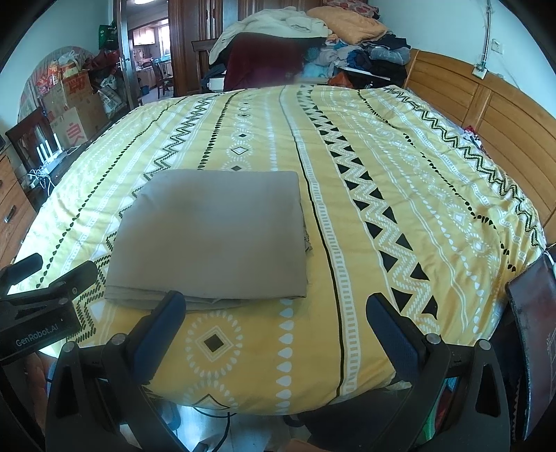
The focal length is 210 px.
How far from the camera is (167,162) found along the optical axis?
0.528 m

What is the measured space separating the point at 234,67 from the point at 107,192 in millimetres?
1317

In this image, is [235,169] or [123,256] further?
[235,169]

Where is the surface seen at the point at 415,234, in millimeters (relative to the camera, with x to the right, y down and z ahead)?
(291, 6, 384)

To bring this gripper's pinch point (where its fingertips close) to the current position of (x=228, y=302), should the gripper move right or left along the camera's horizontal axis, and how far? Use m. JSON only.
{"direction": "left", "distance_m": 0.068}

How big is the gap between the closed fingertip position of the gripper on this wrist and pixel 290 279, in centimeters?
13.8

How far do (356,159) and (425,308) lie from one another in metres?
0.459

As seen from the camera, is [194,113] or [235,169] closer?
[235,169]

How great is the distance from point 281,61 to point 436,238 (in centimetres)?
157.4

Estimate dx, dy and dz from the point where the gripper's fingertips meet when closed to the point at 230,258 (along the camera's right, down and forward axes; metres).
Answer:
(-0.065, 0.000, 0.156)

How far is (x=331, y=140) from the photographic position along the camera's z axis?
0.646 metres

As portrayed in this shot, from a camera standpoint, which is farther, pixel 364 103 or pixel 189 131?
pixel 364 103

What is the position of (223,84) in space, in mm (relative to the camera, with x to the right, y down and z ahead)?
(-417, -1139, 1331)

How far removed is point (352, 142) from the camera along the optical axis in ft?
2.130

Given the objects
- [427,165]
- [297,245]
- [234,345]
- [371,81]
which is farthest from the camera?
[371,81]

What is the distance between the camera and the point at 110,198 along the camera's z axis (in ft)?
1.381

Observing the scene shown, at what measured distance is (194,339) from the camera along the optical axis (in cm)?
24.1

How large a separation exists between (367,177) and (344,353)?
0.441 meters

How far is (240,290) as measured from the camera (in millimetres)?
257

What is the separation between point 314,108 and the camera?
0.887 m

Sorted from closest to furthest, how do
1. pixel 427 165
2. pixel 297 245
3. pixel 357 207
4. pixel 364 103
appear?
pixel 297 245 → pixel 357 207 → pixel 427 165 → pixel 364 103

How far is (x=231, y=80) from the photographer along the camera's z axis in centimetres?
124.8

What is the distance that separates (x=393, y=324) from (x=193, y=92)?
2.243 metres

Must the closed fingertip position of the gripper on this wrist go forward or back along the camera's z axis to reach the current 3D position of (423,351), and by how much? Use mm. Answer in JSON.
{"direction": "back", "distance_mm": 74}

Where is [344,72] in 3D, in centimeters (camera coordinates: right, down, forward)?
(50.8, -119.9, 122.3)

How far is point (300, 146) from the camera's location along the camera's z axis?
60.8 centimetres

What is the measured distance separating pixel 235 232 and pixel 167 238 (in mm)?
110
